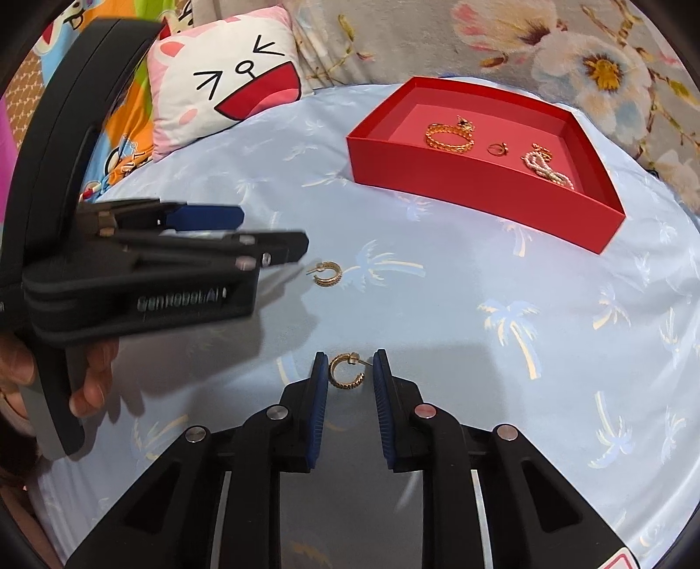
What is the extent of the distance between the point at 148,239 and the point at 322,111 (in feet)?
1.333

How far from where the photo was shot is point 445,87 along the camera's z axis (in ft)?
0.947

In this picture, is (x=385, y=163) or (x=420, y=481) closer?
(x=420, y=481)

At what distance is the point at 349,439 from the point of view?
0.350 feet

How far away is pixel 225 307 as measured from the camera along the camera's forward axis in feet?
0.266

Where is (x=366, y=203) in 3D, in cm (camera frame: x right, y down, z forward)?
(1.2, -7.3, 21.0)

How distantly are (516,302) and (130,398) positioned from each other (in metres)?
0.247

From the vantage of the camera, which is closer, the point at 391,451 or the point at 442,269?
the point at 391,451

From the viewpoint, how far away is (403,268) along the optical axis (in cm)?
16.5

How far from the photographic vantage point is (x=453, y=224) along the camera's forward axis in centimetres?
18.8

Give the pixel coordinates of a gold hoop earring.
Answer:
(347,371)

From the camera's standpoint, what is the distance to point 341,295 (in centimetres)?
15.6

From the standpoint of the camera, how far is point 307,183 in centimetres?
24.0

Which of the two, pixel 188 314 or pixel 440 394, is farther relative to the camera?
pixel 440 394

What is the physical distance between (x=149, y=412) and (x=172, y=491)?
0.104 metres

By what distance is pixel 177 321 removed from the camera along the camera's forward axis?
6.9 cm

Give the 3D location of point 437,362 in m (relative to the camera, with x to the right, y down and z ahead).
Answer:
(0.042, 0.034, 0.126)

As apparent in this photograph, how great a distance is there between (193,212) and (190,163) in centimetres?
28.8
